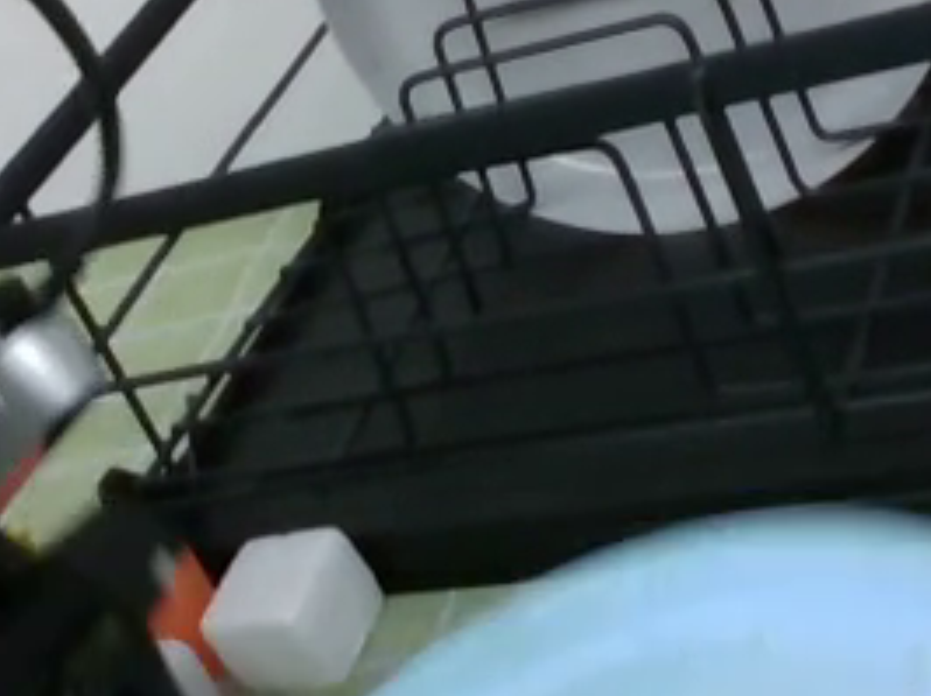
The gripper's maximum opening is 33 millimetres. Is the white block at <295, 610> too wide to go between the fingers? yes
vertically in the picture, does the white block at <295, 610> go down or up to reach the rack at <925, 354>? up
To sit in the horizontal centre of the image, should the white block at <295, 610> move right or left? right
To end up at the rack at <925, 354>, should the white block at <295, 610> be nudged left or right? right
